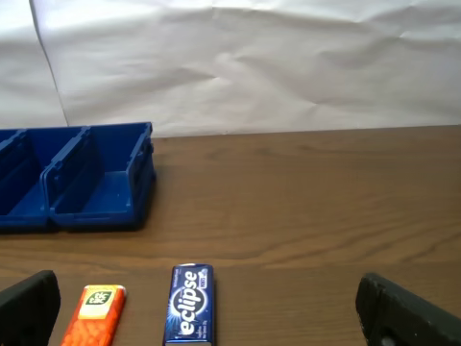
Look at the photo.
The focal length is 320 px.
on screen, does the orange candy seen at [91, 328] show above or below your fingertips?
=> below
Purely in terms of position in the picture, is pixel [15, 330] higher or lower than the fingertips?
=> lower
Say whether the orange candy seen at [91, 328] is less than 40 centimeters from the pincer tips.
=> yes
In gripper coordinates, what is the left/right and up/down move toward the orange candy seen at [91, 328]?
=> 9.8 centimeters left, then 15.4 centimeters down
